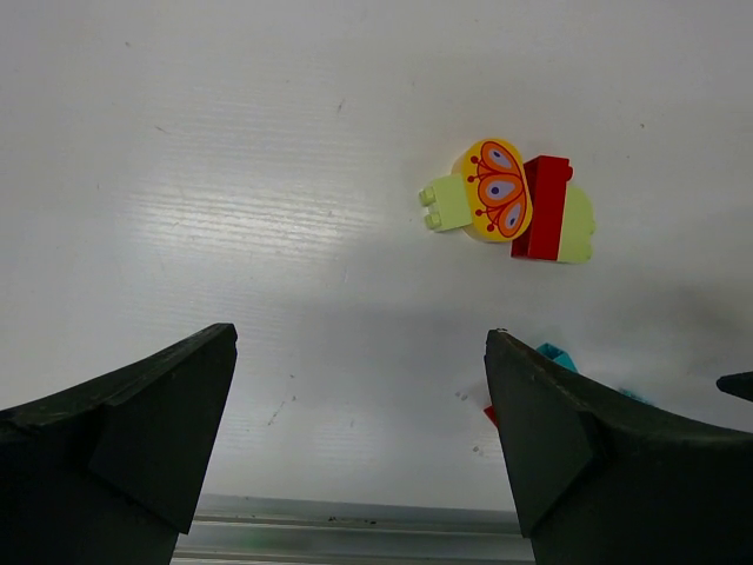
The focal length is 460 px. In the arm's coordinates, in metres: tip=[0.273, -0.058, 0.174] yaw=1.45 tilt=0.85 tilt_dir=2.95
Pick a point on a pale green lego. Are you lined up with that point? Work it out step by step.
Pale green lego: at (445, 200)
Going straight down, the gripper lands at: (351, 302)
Offset right in the image ≈ 0.056 m
Offset up in the image ≈ 0.063 m
Image right, in the arm's axes = (cos(yaw), sin(yaw)) = (cos(1.45), sin(1.45)) = (0.121, 0.993)
Image up, in the arm's axes = (-sin(yaw), cos(yaw)) = (-0.993, 0.121)
Move = offset right × image right + offset up × image up = 0.056 × (0.121, 0.993) + 0.063 × (-0.993, 0.121) = (-0.056, 0.063) m
New position = tip + move = (0.273, -0.058) + (-0.056, 0.063) = (0.217, 0.005) m
Distance to move = √((-0.056)² + 0.063²) = 0.084 m
Lined up (within 0.02 m)? 0.084 ≥ 0.02, so no
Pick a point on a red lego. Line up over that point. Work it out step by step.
Red lego: at (547, 173)
Going straight down, the gripper lands at: (351, 302)
Offset right in the image ≈ 0.118 m
Offset up in the image ≈ 0.081 m
Image right, in the arm's axes = (cos(yaw), sin(yaw)) = (cos(1.45), sin(1.45)) = (0.121, 0.993)
Image up, in the arm's axes = (-sin(yaw), cos(yaw)) = (-0.993, 0.121)
Move = offset right × image right + offset up × image up = 0.118 × (0.121, 0.993) + 0.081 × (-0.993, 0.121) = (-0.066, 0.127) m
New position = tip + move = (0.273, -0.058) + (-0.066, 0.127) = (0.207, 0.069) m
Distance to move = √((-0.066)² + 0.127²) = 0.143 m
Lined up already (within 0.02 m)? 0.143 ≥ 0.02, so no
